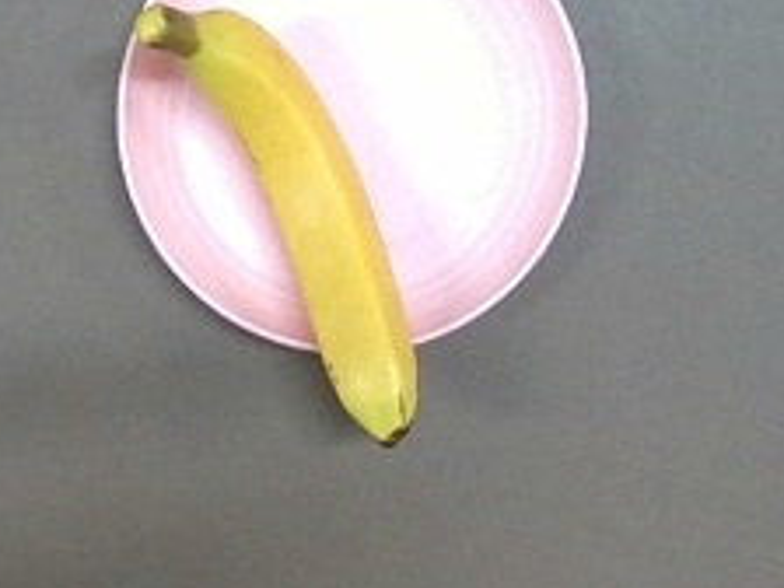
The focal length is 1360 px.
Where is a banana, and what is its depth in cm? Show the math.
Pixel: (306, 173)
Opposite edges: (197, 11), (416, 403)
Apparent span = sqrt((416 - 197)**2 + (403 - 11)**2) = 449 px
True span ~ 18.4 cm
Depth = focal length * true span / apparent span = 1360 * 18.4 / 449 = 55.7 cm
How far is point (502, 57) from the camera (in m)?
0.575
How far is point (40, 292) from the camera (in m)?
0.609
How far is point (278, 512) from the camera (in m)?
0.626
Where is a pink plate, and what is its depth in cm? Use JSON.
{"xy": [432, 33], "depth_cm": 57.7}
